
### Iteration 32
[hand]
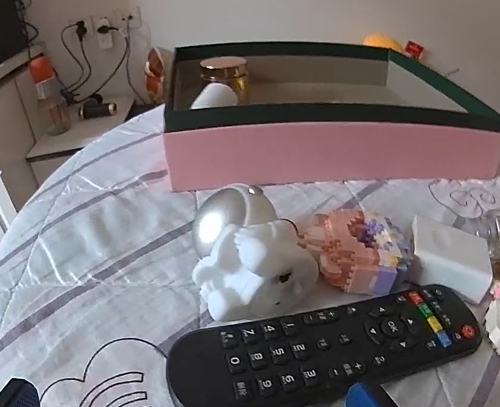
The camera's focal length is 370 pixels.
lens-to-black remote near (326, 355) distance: 0.14 meters.
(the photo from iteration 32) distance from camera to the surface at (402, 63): 0.41 meters.

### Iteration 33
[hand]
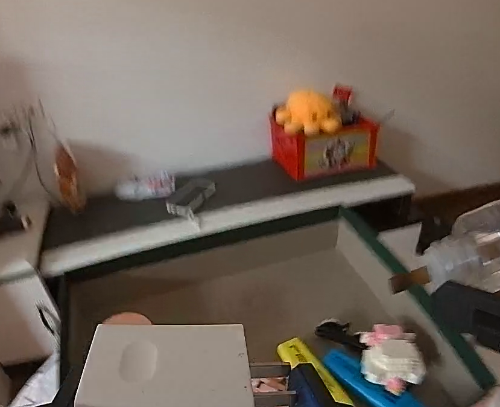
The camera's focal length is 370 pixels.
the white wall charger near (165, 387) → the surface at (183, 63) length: 1.13 meters.
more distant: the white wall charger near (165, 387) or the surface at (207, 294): The surface at (207, 294).
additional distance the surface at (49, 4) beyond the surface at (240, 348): 0.76 meters.
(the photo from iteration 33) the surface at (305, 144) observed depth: 1.12 meters.
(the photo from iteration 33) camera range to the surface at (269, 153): 1.34 meters.
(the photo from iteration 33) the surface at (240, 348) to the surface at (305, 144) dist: 1.06 meters.
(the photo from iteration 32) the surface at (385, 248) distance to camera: 0.17 meters.
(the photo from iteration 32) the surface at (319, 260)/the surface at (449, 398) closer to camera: The surface at (449, 398).
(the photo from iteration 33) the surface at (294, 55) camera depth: 1.20 meters.
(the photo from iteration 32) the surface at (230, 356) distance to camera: 0.13 meters.
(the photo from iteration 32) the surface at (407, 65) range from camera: 0.40 meters.
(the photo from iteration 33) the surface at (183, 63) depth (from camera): 1.09 meters.
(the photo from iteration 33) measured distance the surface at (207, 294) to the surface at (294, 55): 1.07 meters.
